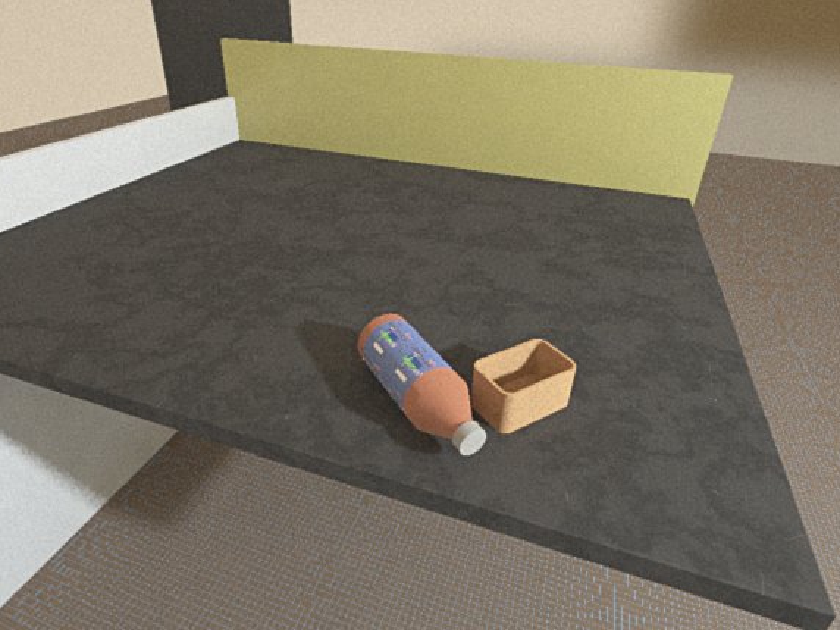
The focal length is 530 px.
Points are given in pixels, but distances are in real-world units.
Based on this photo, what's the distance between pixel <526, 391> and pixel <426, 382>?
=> 10 centimeters
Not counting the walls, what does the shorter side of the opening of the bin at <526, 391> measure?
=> 6 centimeters
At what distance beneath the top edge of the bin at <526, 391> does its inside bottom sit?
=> 5 centimeters
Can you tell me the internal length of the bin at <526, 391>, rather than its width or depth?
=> 10 centimeters
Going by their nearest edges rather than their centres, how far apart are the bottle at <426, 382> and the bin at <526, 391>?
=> 2 centimeters
